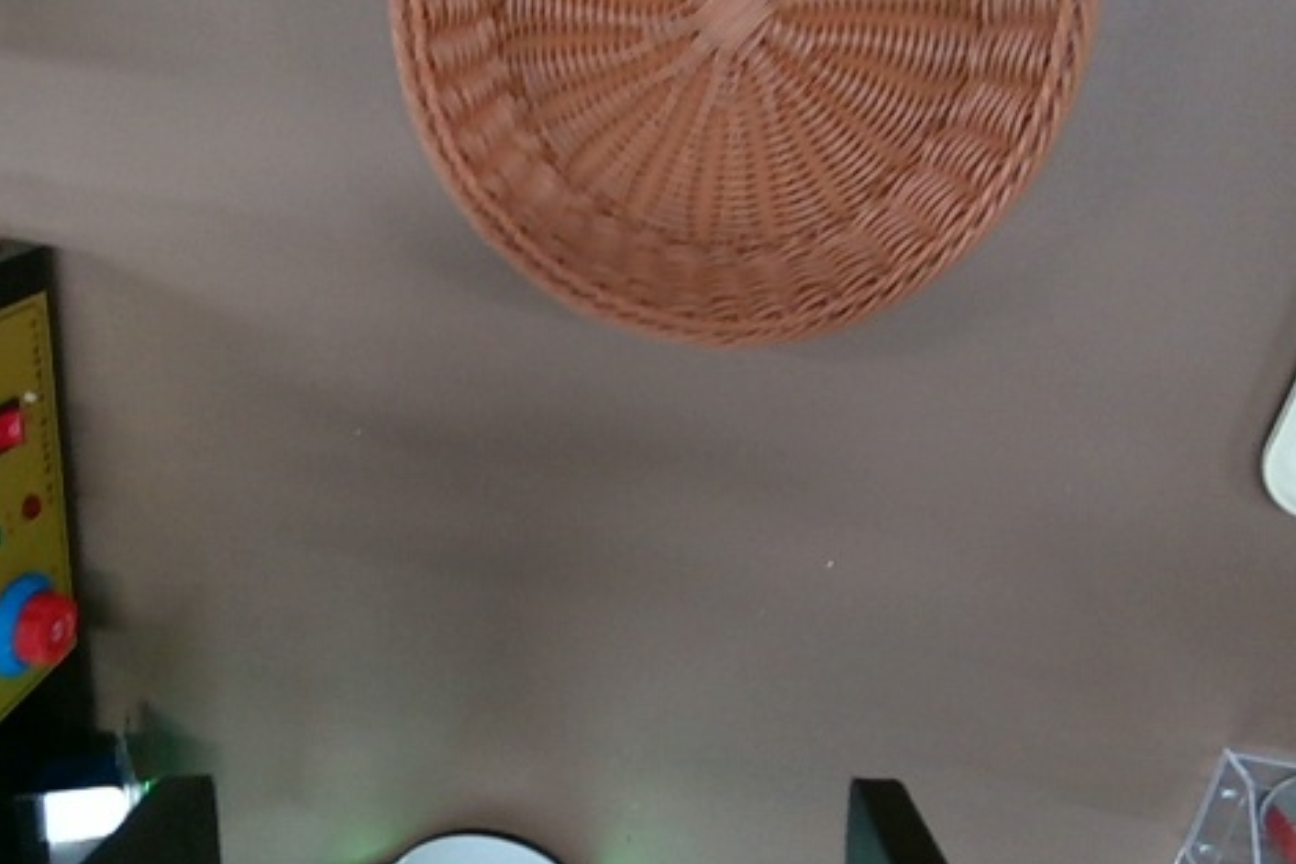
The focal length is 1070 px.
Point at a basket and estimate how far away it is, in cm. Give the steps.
Pixel: (744, 37)
Edges: (400, 60), (1085, 60)
Span in pixels = 1085 - 400 = 685 px
Actual span ≈ 28.7 cm
Distance = focal length * actual span / span in pixels = 1070 * 28.7 / 685 = 44.8 cm
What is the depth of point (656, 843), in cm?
70.0
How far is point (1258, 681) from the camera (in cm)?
60.3
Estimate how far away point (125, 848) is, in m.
0.125
